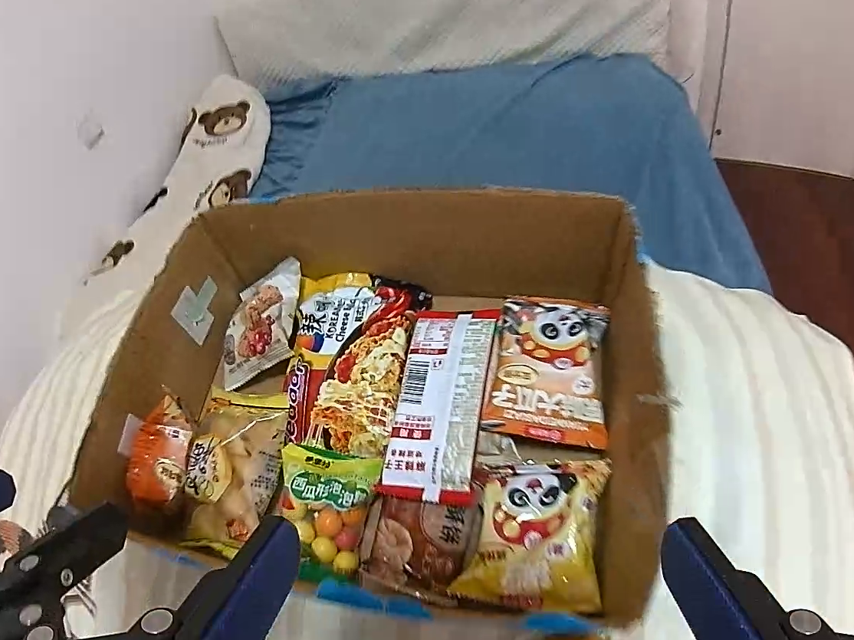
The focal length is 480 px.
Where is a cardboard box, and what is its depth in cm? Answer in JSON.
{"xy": [463, 244], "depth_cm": 33.4}
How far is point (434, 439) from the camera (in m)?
0.284
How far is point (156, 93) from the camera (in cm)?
98.2
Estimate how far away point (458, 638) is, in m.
0.265
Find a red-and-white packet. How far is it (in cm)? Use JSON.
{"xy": [428, 458], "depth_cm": 27.9}
